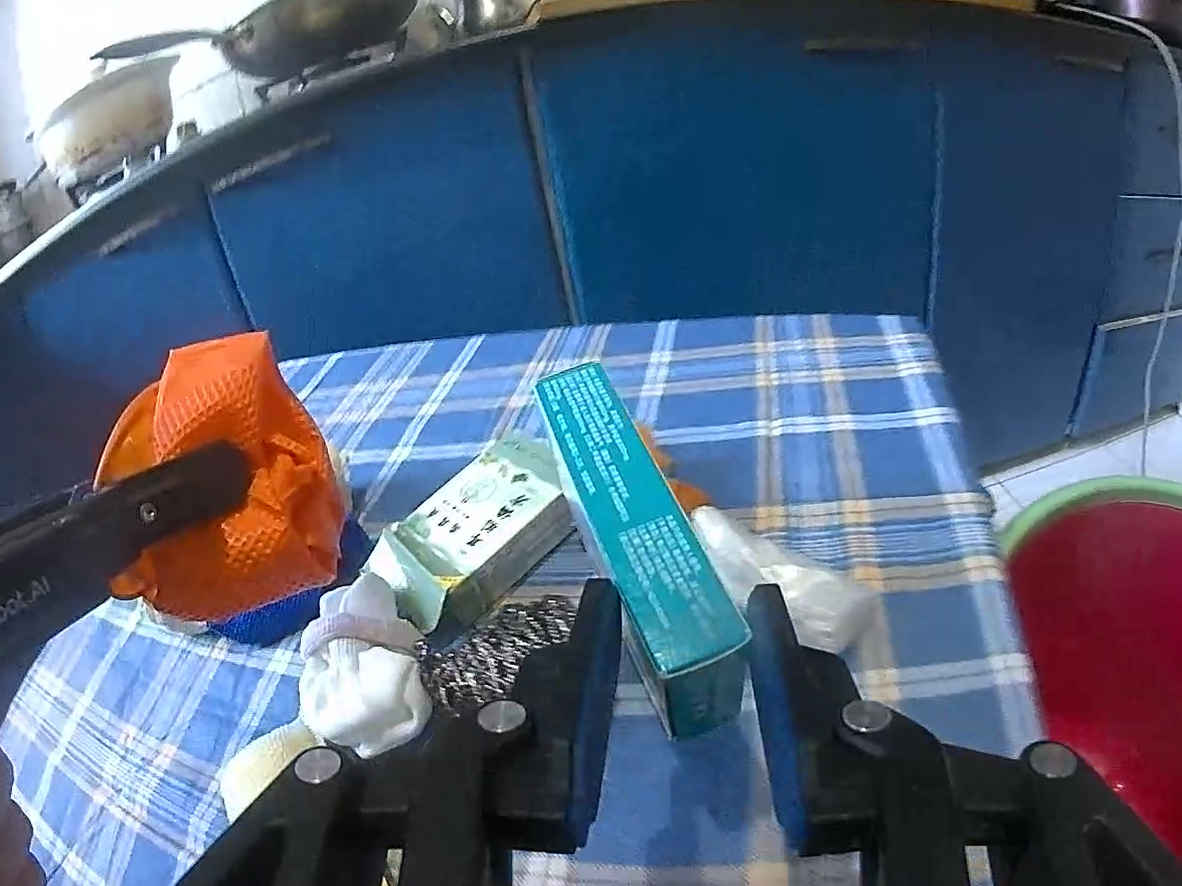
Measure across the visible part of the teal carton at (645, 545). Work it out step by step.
True size: about 2.0 cm
Opposite edges: (598, 566), (689, 526)
Apparent size = sqrt((689 - 598)^2 + (566 - 526)^2) = 99 px
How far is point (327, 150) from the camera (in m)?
0.501
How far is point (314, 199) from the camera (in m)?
0.526
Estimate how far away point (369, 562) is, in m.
0.243
